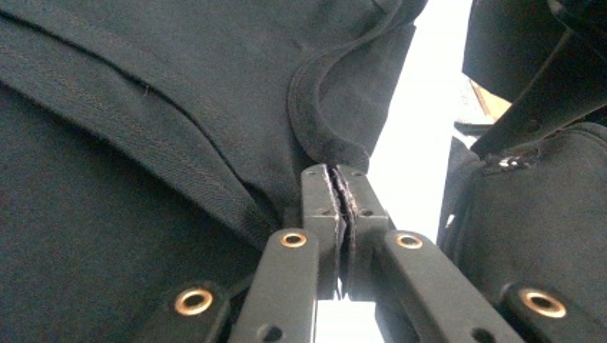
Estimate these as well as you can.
For pixel (88, 235) versus the garment located at (215, 129), the deeper object is the garment located at (215, 129).
Of pixel (488, 107) and pixel (567, 272), the one in front from the camera's view is pixel (567, 272).
From the camera's viewpoint, the closer of pixel (268, 185) and pixel (93, 182) is pixel (93, 182).
The distance of the garment located at (215, 129) from pixel (567, 272) is about 0.225 metres.
Measured from the camera, pixel (163, 163) is 0.104 metres away.
